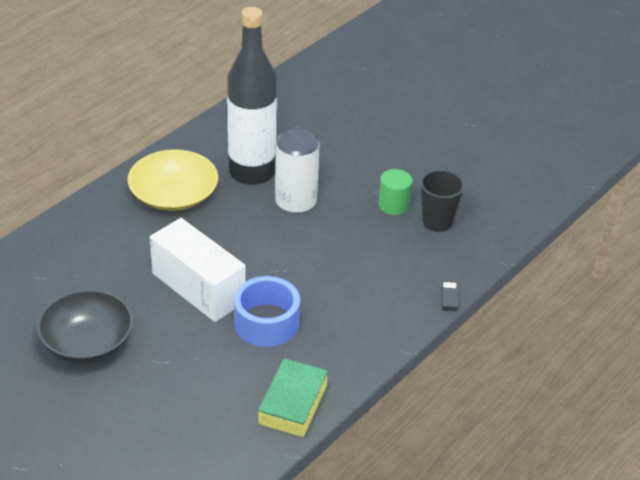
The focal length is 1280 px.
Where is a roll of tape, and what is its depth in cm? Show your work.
Pixel: (263, 326)
Edges: (267, 277), (267, 346)
Span in the image = 346 - 277 = 69 px
True span: about 10.3 cm
Depth = focal length * true span / span in the image = 1280 * 10.3 / 69 = 191.1 cm
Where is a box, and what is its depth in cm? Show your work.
Pixel: (196, 268)
Edges: (154, 234), (233, 296)
Span in the image = sqrt((233 - 154)^2 + (296 - 234)^2) = 100 px
True span: about 14.9 cm
Depth = focal length * true span / span in the image = 1280 * 14.9 / 100 = 190.7 cm
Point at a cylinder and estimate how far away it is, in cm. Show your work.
Pixel: (395, 191)
Edges: (392, 213), (397, 170)
Span in the image = sqrt((397 - 392)^2 + (213 - 170)^2) = 43 px
True span: about 6.8 cm
Depth = focal length * true span / span in the image = 1280 * 6.8 / 43 = 202.4 cm
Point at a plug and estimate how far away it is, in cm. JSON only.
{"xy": [449, 297], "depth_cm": 188.0}
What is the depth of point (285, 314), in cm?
179.1
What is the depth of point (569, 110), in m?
2.253
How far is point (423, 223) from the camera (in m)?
2.013
